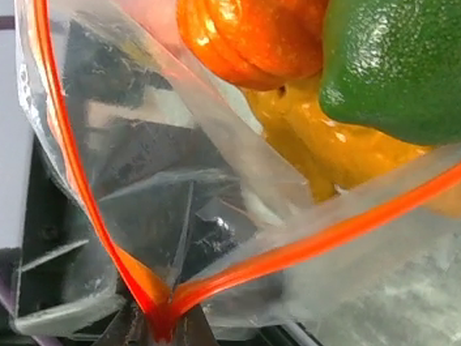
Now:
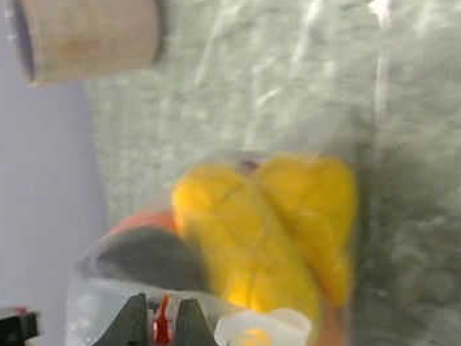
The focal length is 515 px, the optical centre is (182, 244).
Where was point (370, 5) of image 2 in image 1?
out of view
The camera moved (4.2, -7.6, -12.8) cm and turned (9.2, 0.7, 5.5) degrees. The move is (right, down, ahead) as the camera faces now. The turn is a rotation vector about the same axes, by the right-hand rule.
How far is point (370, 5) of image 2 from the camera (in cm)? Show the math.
In image 1: out of view, so can't triangulate
Depth by eye ≈ 25.8 cm
